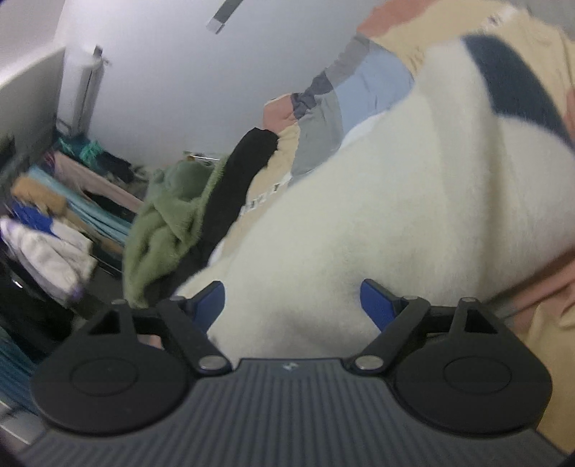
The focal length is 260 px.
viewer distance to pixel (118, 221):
1.6 m
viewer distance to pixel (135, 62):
1.5 m
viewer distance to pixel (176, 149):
2.1 m
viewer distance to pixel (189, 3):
1.2 m
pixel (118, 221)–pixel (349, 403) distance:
2.0 m
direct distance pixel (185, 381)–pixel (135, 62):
2.3 m
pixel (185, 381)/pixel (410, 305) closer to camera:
pixel (185, 381)
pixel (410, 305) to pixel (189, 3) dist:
2.0 m
